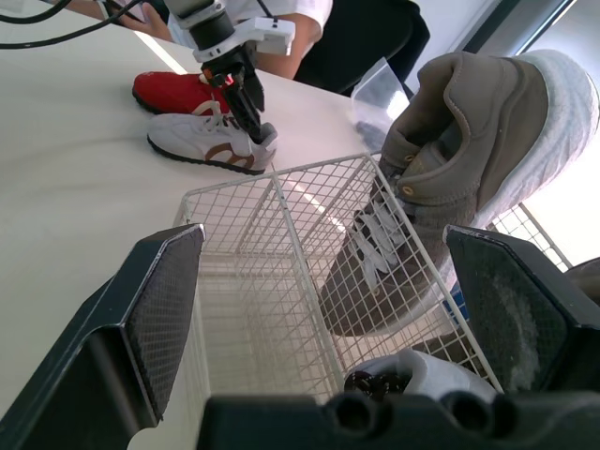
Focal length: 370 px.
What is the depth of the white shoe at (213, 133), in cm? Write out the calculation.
True size ≈ 15.5 cm
Edge pixels: (151, 122), (276, 146)
Size in the image = sqrt((276 - 151)^2 + (146 - 122)^2) = 127 px
Distance = focal length * true size / size in the image = 370 * 15.5 / 127 = 45.2 cm
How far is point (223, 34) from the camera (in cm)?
38.4
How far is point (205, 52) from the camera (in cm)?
38.9
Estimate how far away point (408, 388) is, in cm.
17.0
